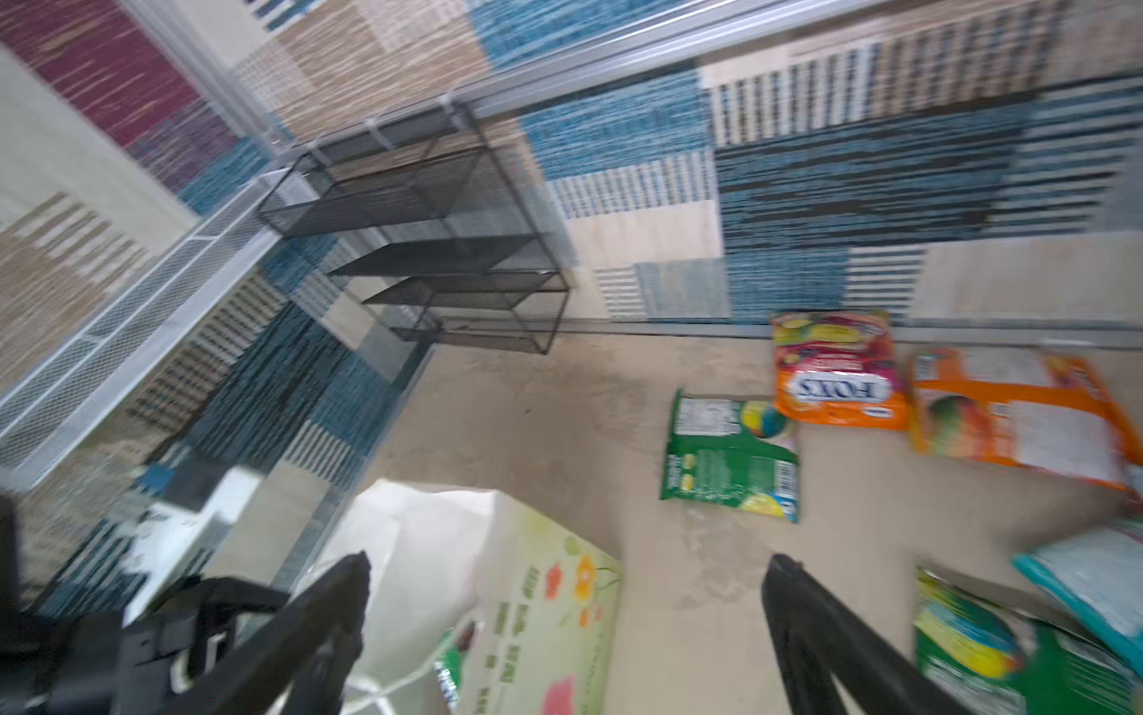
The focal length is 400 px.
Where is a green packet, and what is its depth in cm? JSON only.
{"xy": [732, 450], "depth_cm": 46.5}
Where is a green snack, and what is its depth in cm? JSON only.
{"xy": [1002, 659], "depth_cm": 30.1}
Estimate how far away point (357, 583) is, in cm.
9.0
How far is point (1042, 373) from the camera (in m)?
0.388
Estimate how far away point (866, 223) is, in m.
0.444
